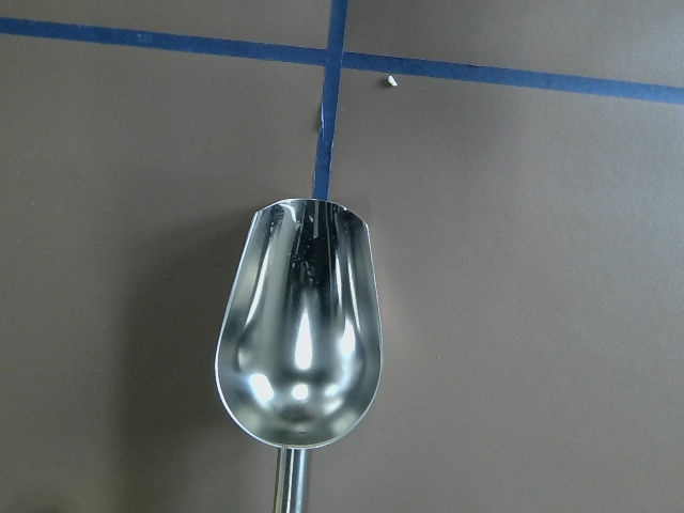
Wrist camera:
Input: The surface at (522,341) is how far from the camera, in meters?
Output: Looking through the camera, the surface at (522,341) is about 0.332 m away.
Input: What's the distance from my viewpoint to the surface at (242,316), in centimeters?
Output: The depth of the surface at (242,316) is 29.7 cm.
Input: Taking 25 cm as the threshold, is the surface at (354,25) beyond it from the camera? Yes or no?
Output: Yes.
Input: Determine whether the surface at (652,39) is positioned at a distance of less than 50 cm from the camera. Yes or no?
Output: Yes.
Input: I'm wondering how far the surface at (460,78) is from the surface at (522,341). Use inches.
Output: The distance from the surface at (522,341) to the surface at (460,78) is 7.0 in.
